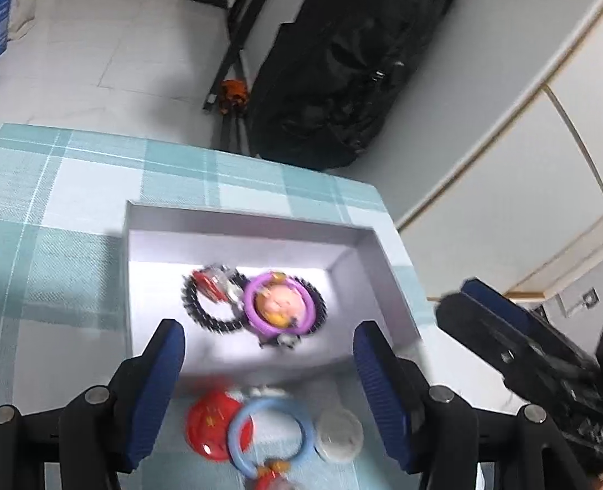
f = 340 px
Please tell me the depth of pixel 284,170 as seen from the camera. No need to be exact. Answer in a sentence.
The distance from the camera to pixel 284,170 comes out to 36 centimeters.
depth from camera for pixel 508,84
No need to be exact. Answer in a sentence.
The distance from the camera to pixel 508,84 comes out to 34 centimeters.
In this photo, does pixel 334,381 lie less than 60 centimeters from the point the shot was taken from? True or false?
true
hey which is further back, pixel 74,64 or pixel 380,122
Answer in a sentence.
Between pixel 74,64 and pixel 380,122, the one lying at greater depth is pixel 74,64.
